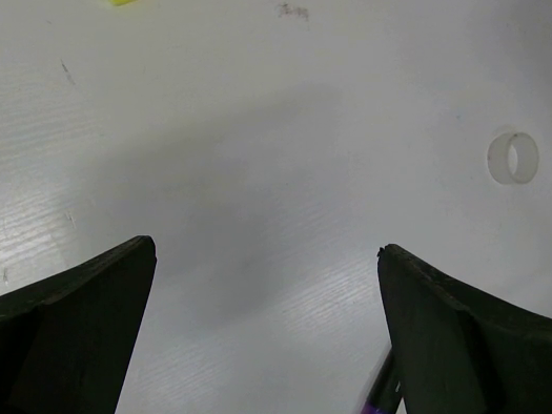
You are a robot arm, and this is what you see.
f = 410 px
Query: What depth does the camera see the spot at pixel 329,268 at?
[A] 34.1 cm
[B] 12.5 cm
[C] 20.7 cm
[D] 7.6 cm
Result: A
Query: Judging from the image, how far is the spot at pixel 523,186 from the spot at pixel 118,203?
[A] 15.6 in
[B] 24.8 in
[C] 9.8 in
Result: A
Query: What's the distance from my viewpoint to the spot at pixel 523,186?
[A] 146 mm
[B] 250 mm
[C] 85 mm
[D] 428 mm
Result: D
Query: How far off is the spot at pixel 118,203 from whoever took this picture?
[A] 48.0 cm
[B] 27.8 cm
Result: B
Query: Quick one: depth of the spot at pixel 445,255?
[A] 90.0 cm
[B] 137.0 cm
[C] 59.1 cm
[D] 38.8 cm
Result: D
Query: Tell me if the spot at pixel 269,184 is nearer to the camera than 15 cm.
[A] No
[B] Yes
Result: A
